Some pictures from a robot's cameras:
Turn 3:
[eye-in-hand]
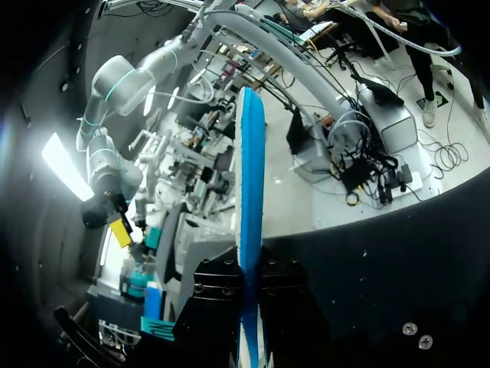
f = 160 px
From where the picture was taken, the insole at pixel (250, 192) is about 7.8 cm away.
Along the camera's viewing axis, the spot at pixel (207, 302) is 6.0 cm out.
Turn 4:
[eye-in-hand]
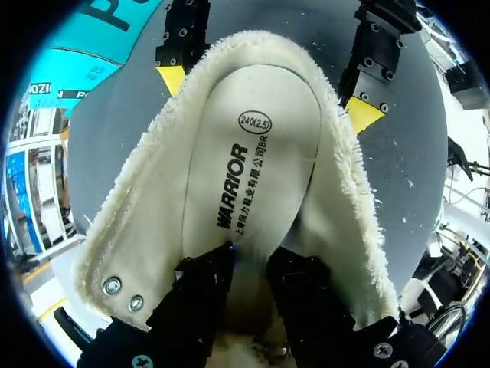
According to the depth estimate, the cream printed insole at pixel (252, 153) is 8.3 cm from the camera.
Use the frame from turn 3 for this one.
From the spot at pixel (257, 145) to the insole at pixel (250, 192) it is 2.3 cm.
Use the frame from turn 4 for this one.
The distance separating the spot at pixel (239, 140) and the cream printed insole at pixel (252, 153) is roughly 1.0 cm.
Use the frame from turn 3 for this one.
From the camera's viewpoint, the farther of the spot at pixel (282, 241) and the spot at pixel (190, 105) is the spot at pixel (190, 105).
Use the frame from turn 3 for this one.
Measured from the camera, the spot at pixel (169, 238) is 123.8 cm away.
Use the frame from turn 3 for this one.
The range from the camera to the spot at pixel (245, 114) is 7.1 cm.
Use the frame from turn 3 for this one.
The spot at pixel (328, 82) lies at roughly 57.4 cm from the camera.
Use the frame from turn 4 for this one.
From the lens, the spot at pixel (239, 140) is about 8.2 cm away.
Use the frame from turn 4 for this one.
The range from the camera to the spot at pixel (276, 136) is 7.9 cm.
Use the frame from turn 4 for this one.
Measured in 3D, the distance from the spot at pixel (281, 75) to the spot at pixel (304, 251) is 9.7 cm.
